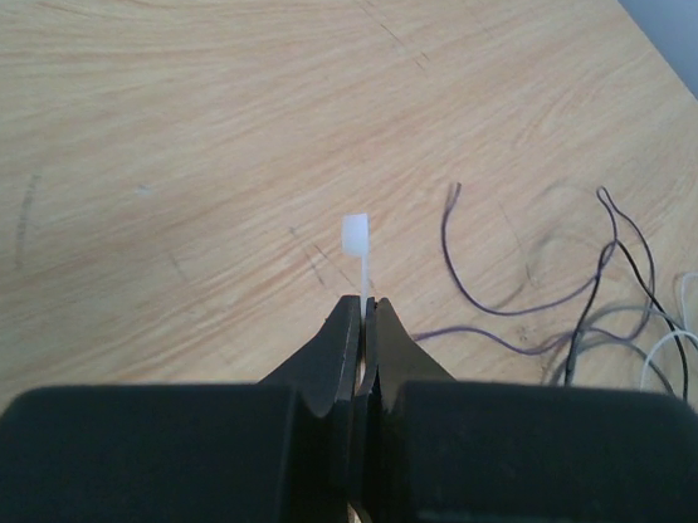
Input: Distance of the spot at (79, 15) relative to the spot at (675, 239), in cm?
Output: 45.6 centimetres
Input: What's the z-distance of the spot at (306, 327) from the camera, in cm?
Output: 23.4 centimetres
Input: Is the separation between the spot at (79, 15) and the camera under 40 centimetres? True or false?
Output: True
